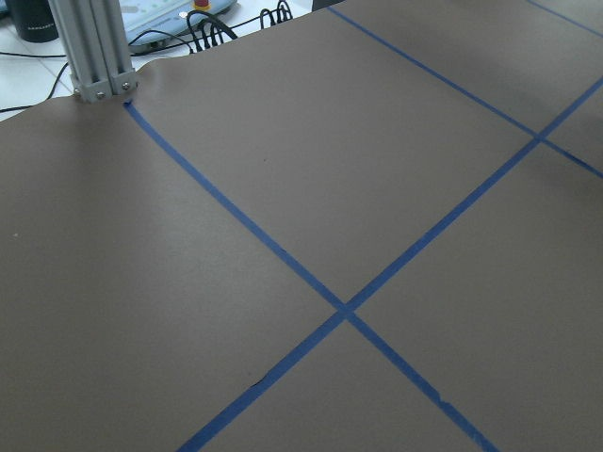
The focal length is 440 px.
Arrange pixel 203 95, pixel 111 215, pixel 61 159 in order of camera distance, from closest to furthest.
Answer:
pixel 111 215 < pixel 61 159 < pixel 203 95

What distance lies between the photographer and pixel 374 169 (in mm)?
507

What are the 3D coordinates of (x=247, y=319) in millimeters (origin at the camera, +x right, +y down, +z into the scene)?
(-46, 78, 372)

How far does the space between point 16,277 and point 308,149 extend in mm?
318

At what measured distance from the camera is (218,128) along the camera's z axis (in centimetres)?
51.5

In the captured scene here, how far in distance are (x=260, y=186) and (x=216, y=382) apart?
21.0cm

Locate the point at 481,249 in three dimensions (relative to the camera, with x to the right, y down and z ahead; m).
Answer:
(0.187, 0.022, 0.454)

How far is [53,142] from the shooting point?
1.535ft

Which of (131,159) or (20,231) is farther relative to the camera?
(131,159)

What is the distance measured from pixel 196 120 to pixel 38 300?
263mm

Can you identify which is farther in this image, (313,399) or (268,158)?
(268,158)

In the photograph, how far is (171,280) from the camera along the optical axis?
38.6cm

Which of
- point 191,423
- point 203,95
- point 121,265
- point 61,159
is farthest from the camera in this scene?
point 203,95

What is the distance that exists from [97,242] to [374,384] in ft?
0.900

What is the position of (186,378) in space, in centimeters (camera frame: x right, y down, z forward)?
(-8.9, 11.6, 33.7)

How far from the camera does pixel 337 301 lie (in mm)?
394

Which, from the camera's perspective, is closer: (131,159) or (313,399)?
(313,399)

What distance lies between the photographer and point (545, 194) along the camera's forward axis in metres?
0.518

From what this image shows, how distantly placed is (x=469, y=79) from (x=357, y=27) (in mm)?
196

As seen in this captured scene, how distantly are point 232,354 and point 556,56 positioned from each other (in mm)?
731

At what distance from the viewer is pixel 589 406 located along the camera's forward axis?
1.192 ft

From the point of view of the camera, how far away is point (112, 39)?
477 mm

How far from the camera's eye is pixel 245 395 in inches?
13.17
